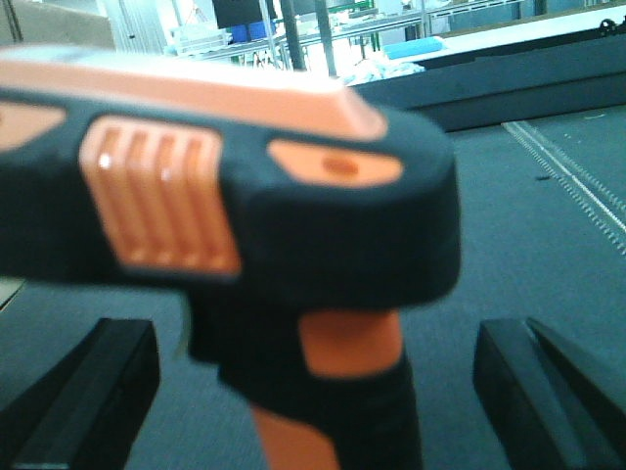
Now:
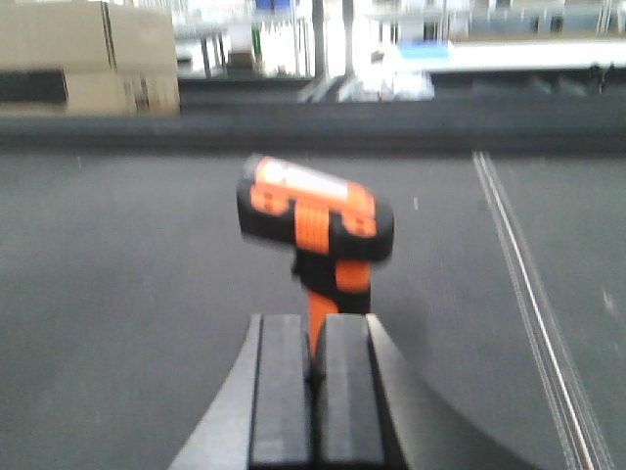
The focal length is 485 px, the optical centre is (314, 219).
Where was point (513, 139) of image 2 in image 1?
[553, 92]
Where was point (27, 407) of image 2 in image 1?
out of view
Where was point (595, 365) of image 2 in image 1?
out of view
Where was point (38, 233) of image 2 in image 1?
out of view
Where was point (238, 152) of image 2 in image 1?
hidden
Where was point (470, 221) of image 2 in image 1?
[533, 200]
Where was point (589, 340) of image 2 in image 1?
out of view
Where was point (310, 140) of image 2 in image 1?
hidden
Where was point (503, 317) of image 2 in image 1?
out of view
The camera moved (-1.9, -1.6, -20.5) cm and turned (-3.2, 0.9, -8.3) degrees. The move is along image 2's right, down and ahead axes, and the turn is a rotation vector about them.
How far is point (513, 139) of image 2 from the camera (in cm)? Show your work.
In image 1: (553, 92)
Lens distortion: small
Without the rotation = (553, 92) rotated by (3.2, -0.9, 8.3) degrees = (565, 100)
Disparity in x = 565 - 513 = 52 px
Pixels from centre = 565 - 314 = 251 px
Depth = (focal length * move right - pixels from centre * move ahead) / disparity = (485 * (-1.9) - 251 * (-20.5)) / 52 = (-921.5 - (-5145.5)) / 52 = 4224 / 52 = 81.2 cm
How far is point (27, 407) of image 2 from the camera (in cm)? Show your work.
In image 1: out of view, so can't triangulate
Depth ~ 38.4 cm
